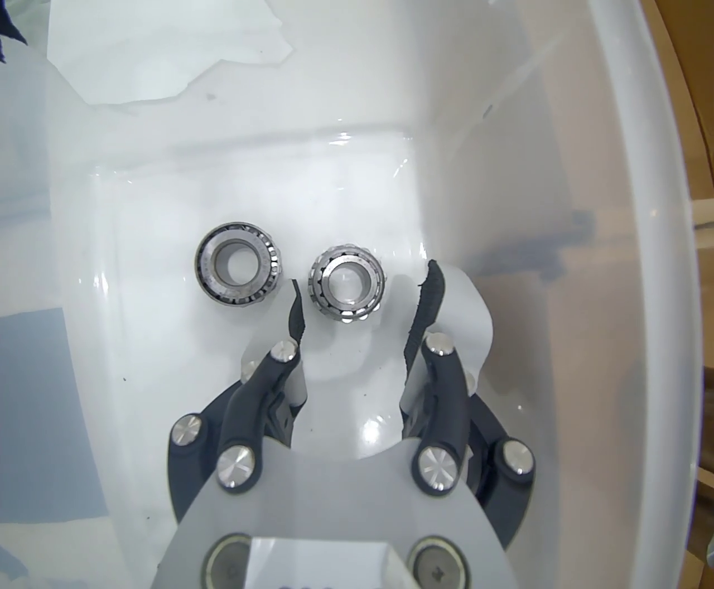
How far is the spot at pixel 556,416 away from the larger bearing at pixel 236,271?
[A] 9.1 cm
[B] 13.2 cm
[B]

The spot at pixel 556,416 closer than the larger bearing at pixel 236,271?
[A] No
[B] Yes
[B]

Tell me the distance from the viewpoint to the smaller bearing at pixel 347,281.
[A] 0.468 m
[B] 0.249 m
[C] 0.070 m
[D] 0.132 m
[D]

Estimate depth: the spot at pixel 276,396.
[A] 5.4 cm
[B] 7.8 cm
[B]

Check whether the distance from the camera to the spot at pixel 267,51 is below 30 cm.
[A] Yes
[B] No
[A]

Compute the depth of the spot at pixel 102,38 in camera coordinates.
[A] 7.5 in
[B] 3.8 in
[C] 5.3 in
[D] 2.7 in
[C]

